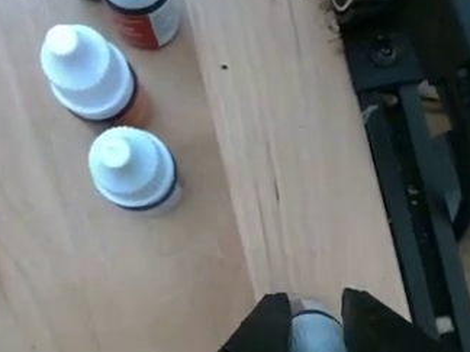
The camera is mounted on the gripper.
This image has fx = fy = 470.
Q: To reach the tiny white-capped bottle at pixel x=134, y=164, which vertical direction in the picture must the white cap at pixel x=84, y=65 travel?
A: Down
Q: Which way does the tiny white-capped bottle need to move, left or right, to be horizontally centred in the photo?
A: Right
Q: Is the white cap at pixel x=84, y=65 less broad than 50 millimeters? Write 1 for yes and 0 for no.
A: 1
